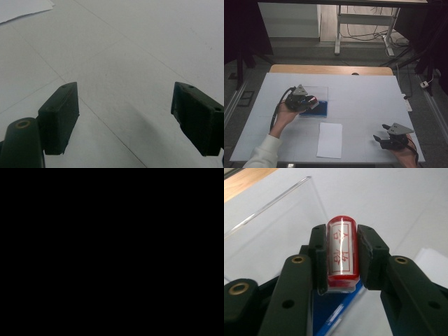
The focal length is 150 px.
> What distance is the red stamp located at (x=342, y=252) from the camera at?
approximately 10.0cm
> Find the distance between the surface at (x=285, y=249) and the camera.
approximately 22.5cm
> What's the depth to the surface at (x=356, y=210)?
approximately 26.9cm
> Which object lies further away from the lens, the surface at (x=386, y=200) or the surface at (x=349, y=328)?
the surface at (x=386, y=200)
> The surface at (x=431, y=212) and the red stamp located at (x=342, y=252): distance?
approximately 24.2cm
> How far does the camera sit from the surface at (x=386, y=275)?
approximately 8.3cm
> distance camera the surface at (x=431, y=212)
approximately 26.7cm
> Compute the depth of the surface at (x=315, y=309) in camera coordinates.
approximately 17.4cm
